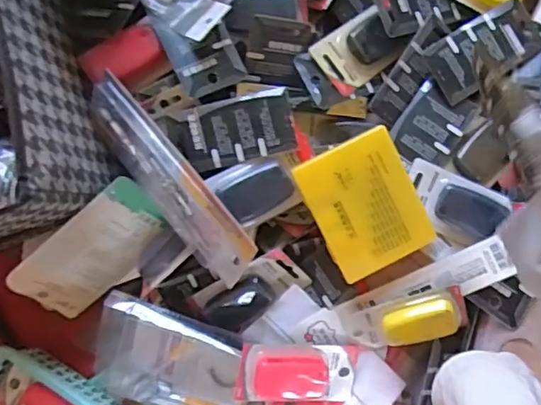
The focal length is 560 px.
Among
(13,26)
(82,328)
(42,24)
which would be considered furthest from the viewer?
(82,328)

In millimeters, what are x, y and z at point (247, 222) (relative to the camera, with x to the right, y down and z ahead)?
(-19, 17, 498)

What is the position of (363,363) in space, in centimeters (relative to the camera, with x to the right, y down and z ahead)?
(8.9, 15.3, 53.0)

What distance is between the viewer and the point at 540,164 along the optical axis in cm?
33.0

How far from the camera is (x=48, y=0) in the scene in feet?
1.724

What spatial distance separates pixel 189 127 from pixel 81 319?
0.787 ft

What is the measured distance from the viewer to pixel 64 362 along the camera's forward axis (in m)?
0.608

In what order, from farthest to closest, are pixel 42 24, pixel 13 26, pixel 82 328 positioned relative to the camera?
1. pixel 82 328
2. pixel 42 24
3. pixel 13 26

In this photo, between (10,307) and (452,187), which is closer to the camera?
(452,187)

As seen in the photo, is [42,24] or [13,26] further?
[42,24]

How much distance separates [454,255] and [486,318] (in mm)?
71

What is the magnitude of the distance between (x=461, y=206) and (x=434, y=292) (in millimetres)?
81

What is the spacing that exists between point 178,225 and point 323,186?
135 millimetres

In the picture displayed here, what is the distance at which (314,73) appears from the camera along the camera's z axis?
51.0cm

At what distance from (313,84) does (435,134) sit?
123mm

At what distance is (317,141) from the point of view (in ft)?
1.769

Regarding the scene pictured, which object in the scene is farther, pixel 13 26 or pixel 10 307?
pixel 10 307

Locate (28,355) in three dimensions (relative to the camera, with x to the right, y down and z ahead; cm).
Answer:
(-22.8, 14.5, 57.7)

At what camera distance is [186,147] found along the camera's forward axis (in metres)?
0.510

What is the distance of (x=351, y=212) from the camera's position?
1.568 ft

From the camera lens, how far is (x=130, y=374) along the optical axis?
55.3 cm

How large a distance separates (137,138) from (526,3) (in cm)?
39.9

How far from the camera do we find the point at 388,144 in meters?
0.472
